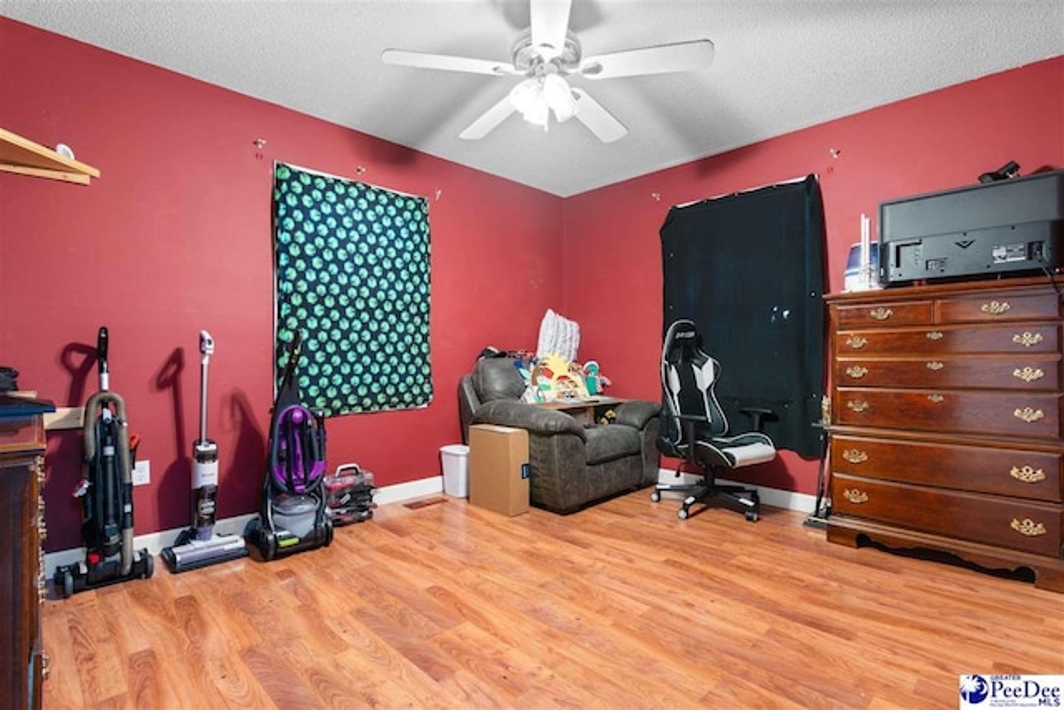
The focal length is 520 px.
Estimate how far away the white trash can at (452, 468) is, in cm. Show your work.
Edge pixels: (454, 444), (454, 498)
Physical size ≈ 39.2 cm
Size in pixels = 498 − 444 = 54 px
Depth = focal length × physical size ÷ size in pixels = 520 × 39.2 ÷ 54 = 377.5 cm
